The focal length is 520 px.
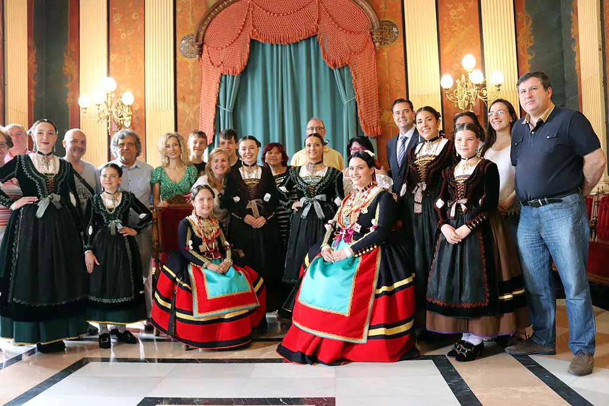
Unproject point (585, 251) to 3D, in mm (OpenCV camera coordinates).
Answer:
(1593, 273, 2920)

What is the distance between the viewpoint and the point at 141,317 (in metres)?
3.73

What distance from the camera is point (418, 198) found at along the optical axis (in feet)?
11.3

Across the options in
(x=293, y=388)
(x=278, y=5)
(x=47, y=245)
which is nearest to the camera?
(x=293, y=388)

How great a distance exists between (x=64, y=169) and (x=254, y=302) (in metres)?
1.61

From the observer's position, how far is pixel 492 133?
3.72m

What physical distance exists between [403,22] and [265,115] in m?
2.34

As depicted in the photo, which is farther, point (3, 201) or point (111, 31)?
point (111, 31)

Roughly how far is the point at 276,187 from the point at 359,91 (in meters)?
3.39

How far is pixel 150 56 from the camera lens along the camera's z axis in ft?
24.7

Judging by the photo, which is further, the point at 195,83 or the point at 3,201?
the point at 195,83

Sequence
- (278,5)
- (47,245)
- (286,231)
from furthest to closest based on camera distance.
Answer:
1. (278,5)
2. (286,231)
3. (47,245)

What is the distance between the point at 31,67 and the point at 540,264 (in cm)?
712

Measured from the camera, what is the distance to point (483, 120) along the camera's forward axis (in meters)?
7.05

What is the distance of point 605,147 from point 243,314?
5.03m

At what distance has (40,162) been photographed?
3.49 m

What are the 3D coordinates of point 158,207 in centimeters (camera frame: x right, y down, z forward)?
(-113, 4, 396)

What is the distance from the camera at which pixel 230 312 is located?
3.47 m

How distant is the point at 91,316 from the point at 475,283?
2.59 m

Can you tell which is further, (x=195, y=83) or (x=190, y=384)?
(x=195, y=83)

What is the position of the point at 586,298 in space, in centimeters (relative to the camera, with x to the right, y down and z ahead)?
(158, 54, 288)

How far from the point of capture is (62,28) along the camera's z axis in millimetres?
7656

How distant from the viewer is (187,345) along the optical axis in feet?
11.6
